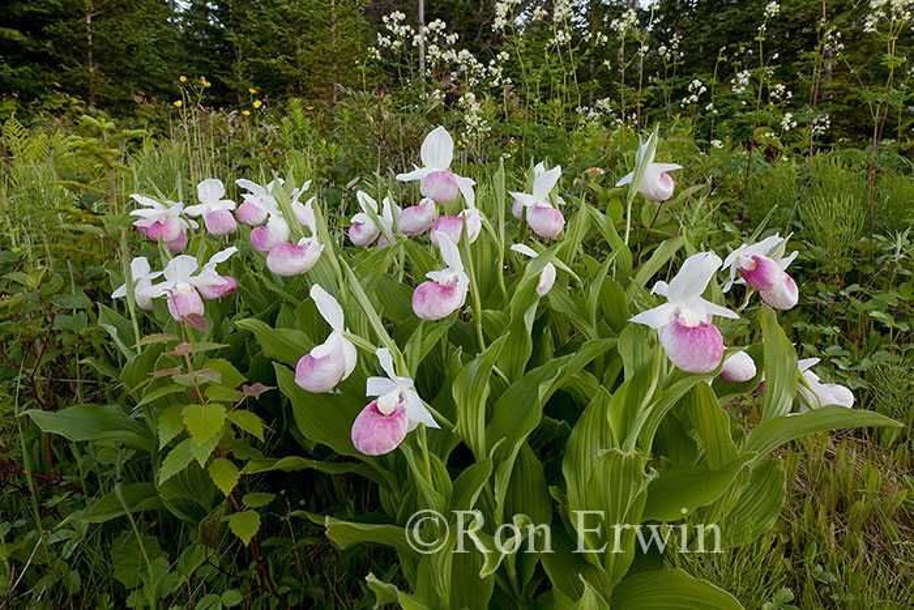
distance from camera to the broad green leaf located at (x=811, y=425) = 506 millimetres
